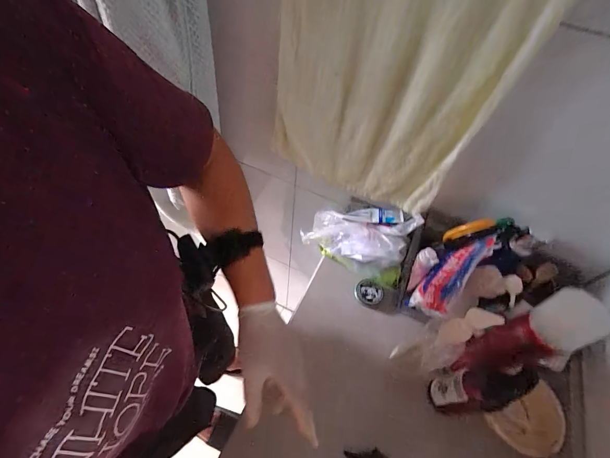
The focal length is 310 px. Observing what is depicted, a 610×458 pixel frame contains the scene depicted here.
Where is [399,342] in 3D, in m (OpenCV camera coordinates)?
(0.160, 0.192, 0.524)

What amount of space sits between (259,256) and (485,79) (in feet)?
1.15

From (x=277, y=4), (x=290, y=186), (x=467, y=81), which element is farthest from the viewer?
(x=290, y=186)

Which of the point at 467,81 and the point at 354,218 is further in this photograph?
the point at 354,218

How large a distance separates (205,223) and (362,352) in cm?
34.3

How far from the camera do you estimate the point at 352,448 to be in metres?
0.45

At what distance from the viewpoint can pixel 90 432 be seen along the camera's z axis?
221 mm

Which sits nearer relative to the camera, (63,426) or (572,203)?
(63,426)

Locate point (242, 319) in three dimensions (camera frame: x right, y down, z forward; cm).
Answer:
(-7.5, 10.9, 37.5)

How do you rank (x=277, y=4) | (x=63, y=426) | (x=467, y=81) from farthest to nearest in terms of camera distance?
(x=277, y=4)
(x=467, y=81)
(x=63, y=426)

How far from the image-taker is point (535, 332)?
34.8cm

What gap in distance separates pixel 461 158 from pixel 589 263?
256mm

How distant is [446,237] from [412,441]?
30.9cm

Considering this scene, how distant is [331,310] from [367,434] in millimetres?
195

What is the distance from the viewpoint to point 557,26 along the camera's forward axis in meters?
0.31

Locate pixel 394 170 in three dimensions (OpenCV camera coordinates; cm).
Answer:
(15.2, -9.9, 52.7)

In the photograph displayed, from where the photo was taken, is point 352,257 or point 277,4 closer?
point 277,4

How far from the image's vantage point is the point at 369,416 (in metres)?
0.47

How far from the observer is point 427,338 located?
1.694ft

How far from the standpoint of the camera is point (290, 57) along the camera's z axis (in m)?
0.60

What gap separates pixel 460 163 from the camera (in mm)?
530

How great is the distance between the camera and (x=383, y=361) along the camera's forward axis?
0.51m

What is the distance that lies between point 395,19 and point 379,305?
44.9 centimetres
